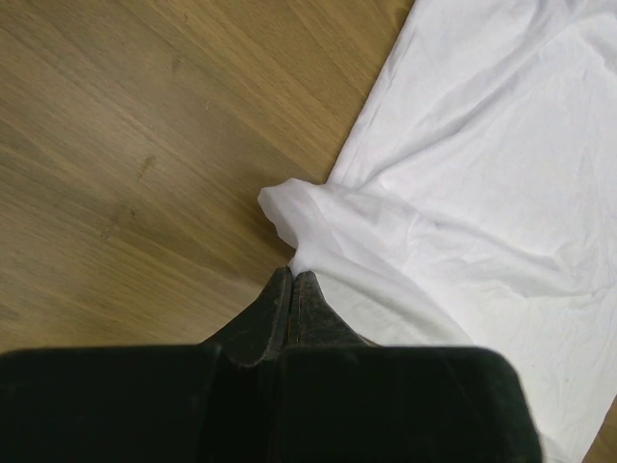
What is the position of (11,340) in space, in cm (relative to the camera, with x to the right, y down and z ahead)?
(-15.2, 5.2, 18.9)

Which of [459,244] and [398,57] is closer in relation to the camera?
[398,57]

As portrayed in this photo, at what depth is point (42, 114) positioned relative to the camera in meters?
0.185

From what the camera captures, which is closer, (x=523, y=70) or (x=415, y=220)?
(x=415, y=220)

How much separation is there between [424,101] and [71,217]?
9.45 inches

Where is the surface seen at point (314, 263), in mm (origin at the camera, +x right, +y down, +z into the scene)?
(2, 14, 202)

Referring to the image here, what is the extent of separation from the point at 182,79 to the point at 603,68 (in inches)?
15.26

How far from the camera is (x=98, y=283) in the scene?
203mm

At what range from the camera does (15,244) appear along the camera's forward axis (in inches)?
7.32

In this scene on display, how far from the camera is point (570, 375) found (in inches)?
15.28

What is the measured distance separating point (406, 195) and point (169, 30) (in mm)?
182

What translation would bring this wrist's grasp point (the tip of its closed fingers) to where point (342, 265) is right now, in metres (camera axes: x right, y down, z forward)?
(0.025, 0.002, 0.085)

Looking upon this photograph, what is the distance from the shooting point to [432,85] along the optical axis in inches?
10.91

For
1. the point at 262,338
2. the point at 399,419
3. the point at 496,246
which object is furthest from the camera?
the point at 496,246

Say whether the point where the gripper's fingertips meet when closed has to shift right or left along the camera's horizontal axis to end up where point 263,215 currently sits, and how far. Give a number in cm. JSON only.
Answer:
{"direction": "left", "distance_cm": 2.4}

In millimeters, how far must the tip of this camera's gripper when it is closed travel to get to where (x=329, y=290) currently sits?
93

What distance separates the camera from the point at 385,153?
0.266 m

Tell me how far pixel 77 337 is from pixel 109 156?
98 mm

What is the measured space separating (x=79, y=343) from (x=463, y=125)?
0.298m

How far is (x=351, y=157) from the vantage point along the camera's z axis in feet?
0.835

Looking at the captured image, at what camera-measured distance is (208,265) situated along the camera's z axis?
226mm

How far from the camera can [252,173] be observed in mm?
230

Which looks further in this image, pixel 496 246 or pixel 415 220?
pixel 496 246

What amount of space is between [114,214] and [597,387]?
503 mm

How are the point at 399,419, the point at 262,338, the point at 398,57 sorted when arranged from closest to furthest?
the point at 399,419 < the point at 262,338 < the point at 398,57

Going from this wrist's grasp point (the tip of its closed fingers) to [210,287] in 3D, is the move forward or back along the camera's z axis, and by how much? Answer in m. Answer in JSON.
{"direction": "forward", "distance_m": 0.078}

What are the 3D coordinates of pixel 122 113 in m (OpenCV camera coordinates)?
(-0.100, -0.066, 0.199)
